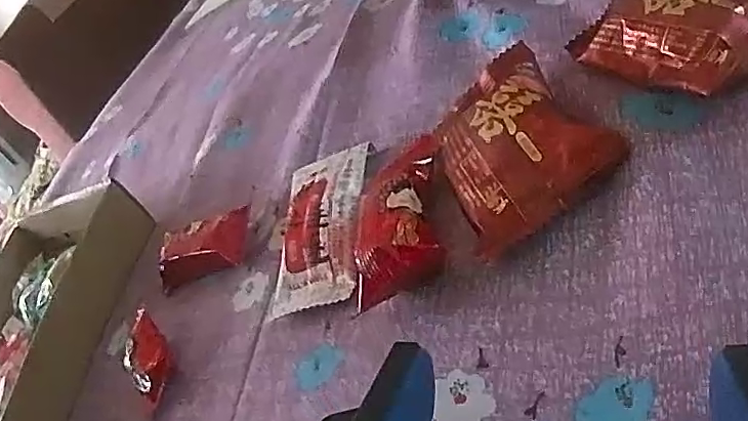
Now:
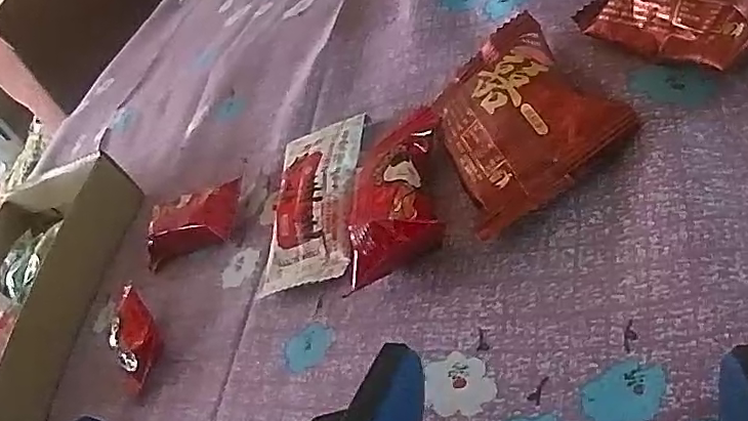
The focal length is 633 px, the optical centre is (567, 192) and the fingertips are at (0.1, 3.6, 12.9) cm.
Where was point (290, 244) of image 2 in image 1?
[298, 268]
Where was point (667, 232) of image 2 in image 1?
[655, 252]
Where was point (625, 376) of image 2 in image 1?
[616, 390]
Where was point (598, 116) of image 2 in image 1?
[589, 143]
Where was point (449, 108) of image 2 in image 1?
[448, 136]
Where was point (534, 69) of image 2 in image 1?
[528, 98]
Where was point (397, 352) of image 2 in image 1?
[408, 351]
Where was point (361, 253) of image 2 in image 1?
[366, 277]
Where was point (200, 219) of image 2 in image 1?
[211, 244]
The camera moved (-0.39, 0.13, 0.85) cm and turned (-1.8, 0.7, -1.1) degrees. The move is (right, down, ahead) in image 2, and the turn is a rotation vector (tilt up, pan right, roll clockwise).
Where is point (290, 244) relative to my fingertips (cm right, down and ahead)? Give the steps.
In image 1: (298, 268)
Lens distortion: too large to triangulate
Depth: about 20.0 cm
Right of the camera: about -9.4 cm
Down from the camera: about 1.7 cm
Offset = (right, down, depth) - fingertips = (-9.4, 1.7, 20.0) - (0.1, 3.6, 12.9) = (-9.5, -1.9, 7.1) cm
Would closing now pinch that exact spot? no
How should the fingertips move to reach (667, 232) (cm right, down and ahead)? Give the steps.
In image 1: (655, 252)
Lens distortion: small
Without the rotation = (655, 252) rotated by (1.8, -0.7, 1.1) degrees = (646, 234)
Parallax in x = 646 - 667 = -21 px
Pixels from centre = 646 - 567 = 79 px
Depth = (focal length * move right - pixels from centre * move ahead) / parallax = (633 * (-0.39) - 79 * 0.85) / (-21) = (-246.87 - 67.15) / (-21) = -314.02 / (-21) = 15.0 cm
Right of the camera = (x - centre x) * depth / focal length = (667 - 567) * 15.0 / 633 = 2.4 cm
Down from the camera = (y - centre y) * depth / focal length = (232 - 192) * 15.0 / 633 = 0.9 cm
Offset = (right, down, depth) - fingertips = (2.4, 0.9, 15.0) - (0.1, 3.6, 12.9) = (2.3, -2.7, 2.1) cm
Would closing now pinch that exact spot? no
